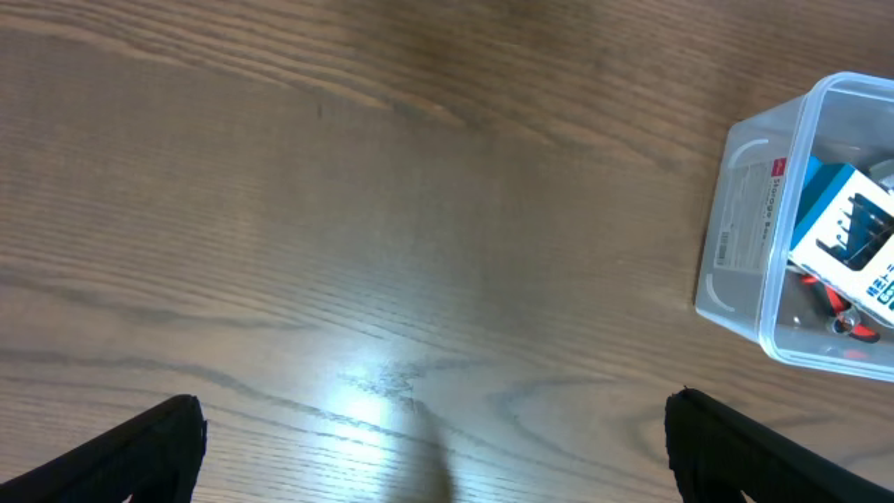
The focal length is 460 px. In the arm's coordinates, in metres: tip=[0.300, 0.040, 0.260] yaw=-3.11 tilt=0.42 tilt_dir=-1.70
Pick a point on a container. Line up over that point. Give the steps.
Container: at (833, 125)
Going straight down, the gripper lands at: (424, 285)
Error right in the image ~ 0.316 m
Error up in the image ~ 0.131 m
Image right, in the arm's axes = (cos(yaw), sin(yaw)) = (cos(-3.11), sin(-3.11)) = (-1.000, -0.032)
Image up, in the arm's axes = (-sin(yaw), cos(yaw)) = (0.032, -1.000)
Move = error right * image right + error up * image up = 0.316 * (-1.000, -0.032) + 0.131 * (0.032, -1.000) = (-0.312, -0.141) m
Goal = tip + move = (0.300, 0.040) + (-0.312, -0.141) = (-0.012, -0.101) m
Length of the move = sqrt((-0.312)**2 + (-0.141)**2) = 0.342 m
Already lined up (within 0.02 m)? 0.342 >= 0.02, so no
